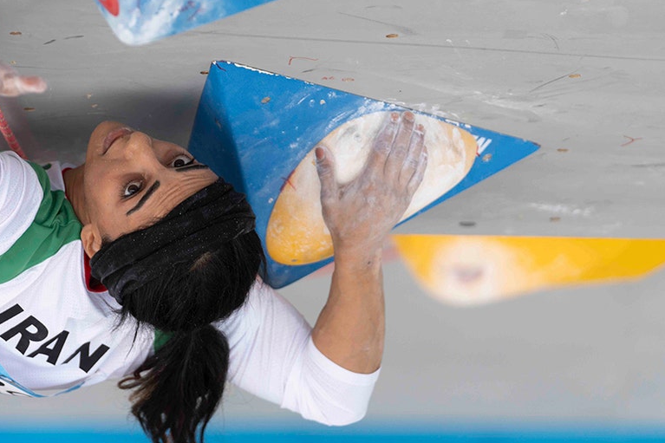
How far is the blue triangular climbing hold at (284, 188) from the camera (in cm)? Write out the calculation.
Edge pixels: (211, 64), (538, 149)
True size ≈ 35.0 cm
Apparent size = √((538 - 211)² + (149 - 64)²) = 338 px
Focal length ≈ 4000 px
Distance from the camera = focal length · true size / apparent size = 4000 · 35.0 / 338 = 414.2 cm
